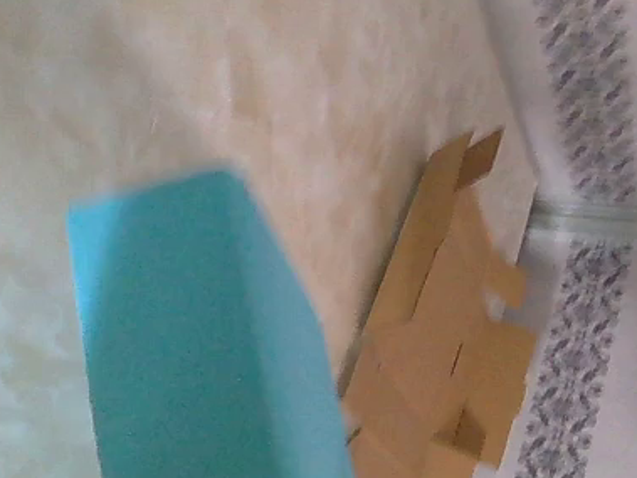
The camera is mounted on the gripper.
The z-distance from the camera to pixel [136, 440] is 93 millimeters.
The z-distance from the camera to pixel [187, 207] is 101 millimeters.
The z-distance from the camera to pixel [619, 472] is 684 millimeters.
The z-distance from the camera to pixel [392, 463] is 506 millimeters.
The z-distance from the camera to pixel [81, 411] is 248 millimeters.
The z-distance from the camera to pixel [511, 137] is 686 millimeters.
